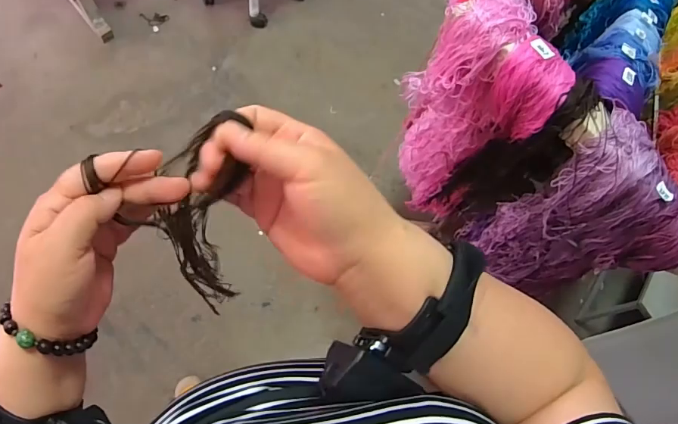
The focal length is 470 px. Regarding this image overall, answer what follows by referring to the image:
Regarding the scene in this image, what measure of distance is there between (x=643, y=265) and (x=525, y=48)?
1.070ft

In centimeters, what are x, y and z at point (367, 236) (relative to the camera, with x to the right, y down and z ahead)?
(1.6, 1.4, 26.4)

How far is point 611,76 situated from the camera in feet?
1.693

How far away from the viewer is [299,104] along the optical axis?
165.3 cm

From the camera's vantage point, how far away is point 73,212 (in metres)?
0.235

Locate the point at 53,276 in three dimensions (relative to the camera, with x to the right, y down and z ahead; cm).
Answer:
(-15.9, 4.0, 22.6)

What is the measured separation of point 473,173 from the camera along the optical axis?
784 mm

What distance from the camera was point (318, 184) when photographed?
0.821ft

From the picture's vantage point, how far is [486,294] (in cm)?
29.2

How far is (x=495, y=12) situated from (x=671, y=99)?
22.56 inches

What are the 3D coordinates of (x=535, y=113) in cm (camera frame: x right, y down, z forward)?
(24.2, -11.3, 52.1)

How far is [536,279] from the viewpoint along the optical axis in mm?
755

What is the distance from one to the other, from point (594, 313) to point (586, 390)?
160.8cm

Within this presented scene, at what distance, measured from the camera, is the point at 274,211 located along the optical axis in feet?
1.011

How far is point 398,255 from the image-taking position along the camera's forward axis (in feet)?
0.891
